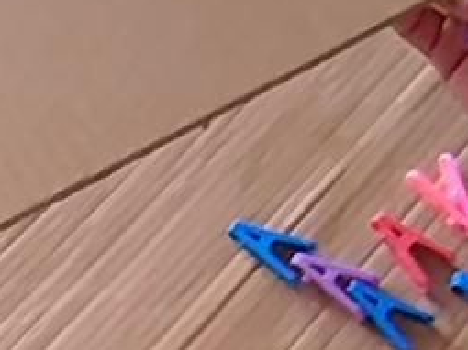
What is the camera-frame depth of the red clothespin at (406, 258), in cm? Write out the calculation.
Edges: (369, 221), (429, 282)
Actual size across the line of sight ~ 5.4 cm
Apparent size = sqrt((429 - 369)**2 + (282 - 221)**2) = 86 px
Focal length ~ 1040 px
Distance = focal length * actual size / apparent size = 1040 * 5.4 / 86 = 65.3 cm
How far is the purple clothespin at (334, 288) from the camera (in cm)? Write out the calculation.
Edges: (290, 260), (365, 316)
Actual size across the line of sight ~ 5.8 cm
Apparent size = sqrt((365 - 290)**2 + (316 - 260)**2) = 94 px
Distance = focal length * actual size / apparent size = 1040 * 5.8 / 94 = 64.2 cm
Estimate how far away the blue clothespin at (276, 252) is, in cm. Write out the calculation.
Edges: (237, 219), (307, 252)
Actual size across the line of sight ~ 4.9 cm
Apparent size = sqrt((307 - 237)**2 + (252 - 219)**2) = 77 px
Distance = focal length * actual size / apparent size = 1040 * 4.9 / 77 = 66.2 cm
